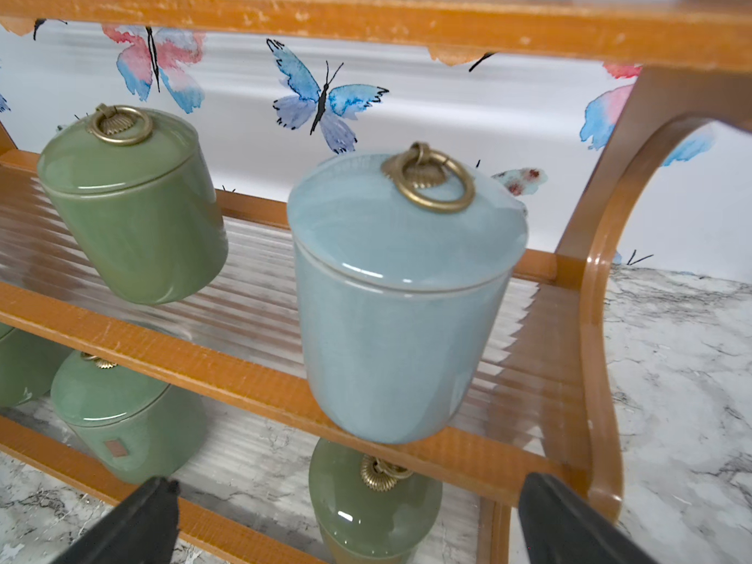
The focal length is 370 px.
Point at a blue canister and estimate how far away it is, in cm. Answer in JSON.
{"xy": [408, 228], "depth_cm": 10.6}
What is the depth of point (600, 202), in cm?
17.6
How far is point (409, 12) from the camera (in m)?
0.086
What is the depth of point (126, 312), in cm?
20.6
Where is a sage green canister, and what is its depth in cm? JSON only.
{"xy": [125, 178], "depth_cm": 16.0}
